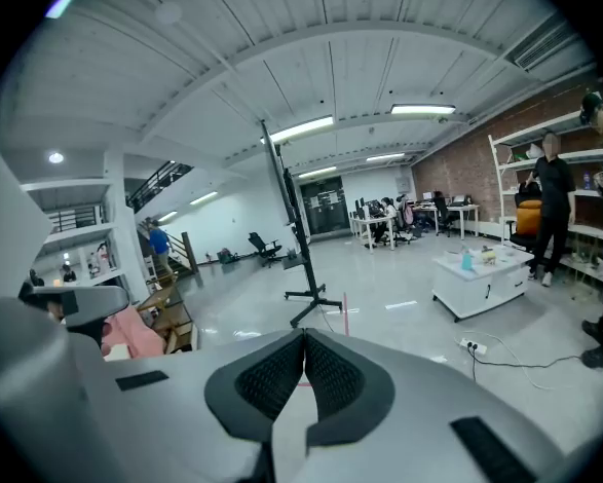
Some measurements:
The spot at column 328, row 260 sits 3.58 meters from the camera.
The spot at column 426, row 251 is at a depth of 2.64 meters.
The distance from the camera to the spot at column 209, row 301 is 2.45 meters.
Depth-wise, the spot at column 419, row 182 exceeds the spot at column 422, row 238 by 1.41 meters.
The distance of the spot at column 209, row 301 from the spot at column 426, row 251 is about 4.34 meters.
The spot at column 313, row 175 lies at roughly 5.38 meters from the camera.
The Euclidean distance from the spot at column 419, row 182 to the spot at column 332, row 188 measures 3.53 meters.
